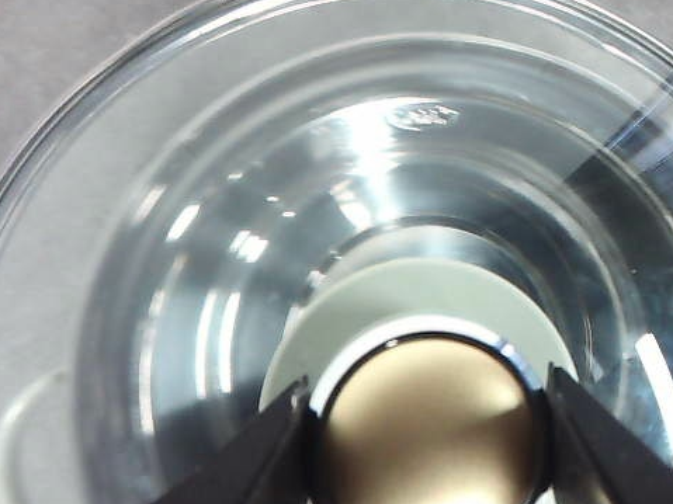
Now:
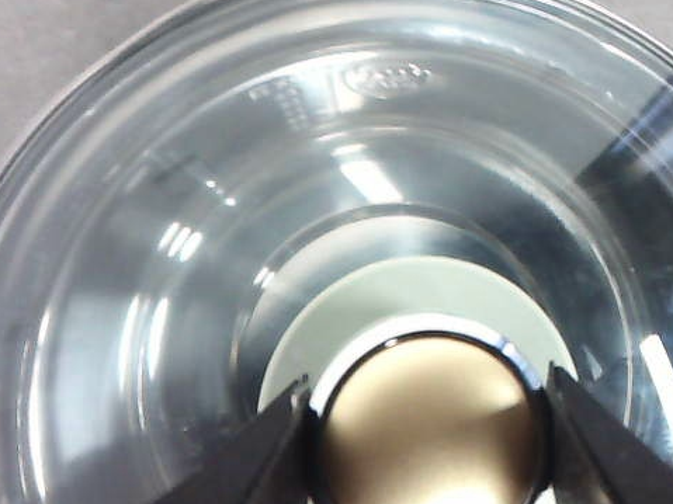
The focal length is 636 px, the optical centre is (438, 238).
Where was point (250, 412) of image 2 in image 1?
hidden
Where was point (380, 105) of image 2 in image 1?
[415, 134]
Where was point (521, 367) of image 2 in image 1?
moved
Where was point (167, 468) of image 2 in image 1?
hidden
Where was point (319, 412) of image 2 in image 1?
moved
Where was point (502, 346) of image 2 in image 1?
moved
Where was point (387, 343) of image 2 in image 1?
moved
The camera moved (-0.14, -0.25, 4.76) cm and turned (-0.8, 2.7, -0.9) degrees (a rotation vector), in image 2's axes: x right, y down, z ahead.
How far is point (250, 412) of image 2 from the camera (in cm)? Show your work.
Match in image 1: hidden, so can't triangulate
Depth by eye ≈ 23.7 cm
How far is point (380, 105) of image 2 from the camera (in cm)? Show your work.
Match in image 1: (415, 134)
Lens distortion: small
Corrected for the turn = (415, 134) rotated by (0.8, -2.7, 0.9) degrees = (387, 124)
Parallax in y = 124 - 105 = 19 px
Pixels from centre = 124 - 238 = -114 px
Depth = (focal length * move down - pixels from centre * move ahead) / parallax = (636 * (-0.25) - (-114) * 4.76) / 19 = (-159 - (-542.64)) / 19 = 383.64 / 19 = 20.2 cm
